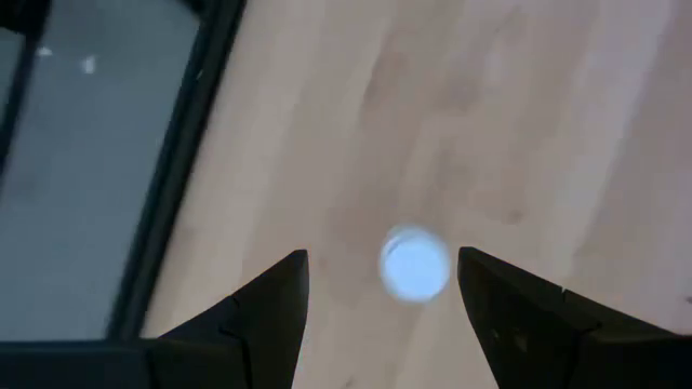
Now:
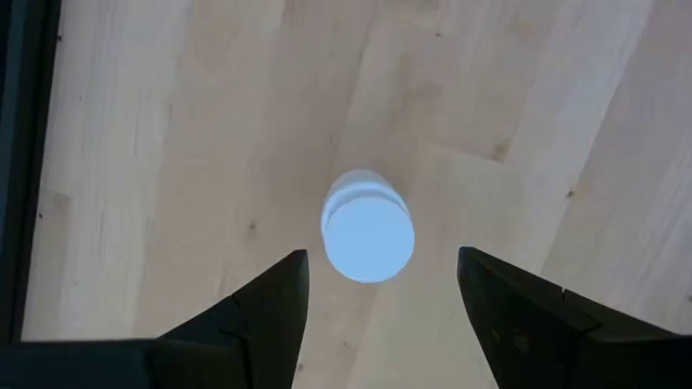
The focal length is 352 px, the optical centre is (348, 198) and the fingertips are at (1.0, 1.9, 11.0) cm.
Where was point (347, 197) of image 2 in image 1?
[401, 241]
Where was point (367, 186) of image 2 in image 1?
[415, 234]
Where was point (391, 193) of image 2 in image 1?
[433, 242]
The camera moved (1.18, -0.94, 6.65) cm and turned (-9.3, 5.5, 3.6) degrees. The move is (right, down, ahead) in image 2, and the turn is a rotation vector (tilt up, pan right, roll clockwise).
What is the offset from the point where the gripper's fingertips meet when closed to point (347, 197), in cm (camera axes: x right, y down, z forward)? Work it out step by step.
In image 1: (401, 241)
Lens distortion: small
Corrected for the turn = (401, 241) rotated by (9.3, -5.5, -3.6) degrees = (367, 181)
Disparity in x = 367 - 347 = 20 px
Pixels from centre = 367 - 348 = 19 px
Depth = (focal length × move right - pixels from centre × move ahead) / disparity = (352 × 1.18 - 19 × 6.65) / 20 = (415.36 - 126.35) / 20 = 289.01 / 20 = 14.5 cm
Right of the camera = (x - centre x) × depth / focal length = (347 - 348) × 14.5 / 352 = 0.0 cm
Down from the camera = (y - centre y) × depth / focal length = (197 - 198) × 14.5 / 352 = 0.0 cm
Offset = (right, down, depth) - fingertips = (0.0, 0.0, 14.5) - (1.0, 1.9, 11.0) = (-1.0, -1.9, 3.5) cm
Is that point where the fingertips would close? no
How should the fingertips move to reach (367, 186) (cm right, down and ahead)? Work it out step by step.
In image 1: (415, 234)
Lens distortion: small
Corrected for the turn = (415, 234) rotated by (9.3, -5.5, -3.6) degrees = (381, 173)
Disparity in x = 381 - 367 = 14 px
Pixels from centre = 381 - 348 = 33 px
Depth = (focal length × move right - pixels from centre × move ahead) / disparity = (352 × 1.18 - 33 × 6.65) / 14 = (415.36 - 219.45) / 14 = 195.91 / 14 = 14.0 cm
Right of the camera = (x - centre x) × depth / focal length = (367 - 348) × 14.0 / 352 = 0.8 cm
Down from the camera = (y - centre y) × depth / focal length = (186 - 198) × 14.0 / 352 = -0.5 cm
Offset = (right, down, depth) - fingertips = (0.8, -0.5, 14.0) - (1.0, 1.9, 11.0) = (-0.2, -2.4, 3.0) cm
Is that point where the fingertips would close? no
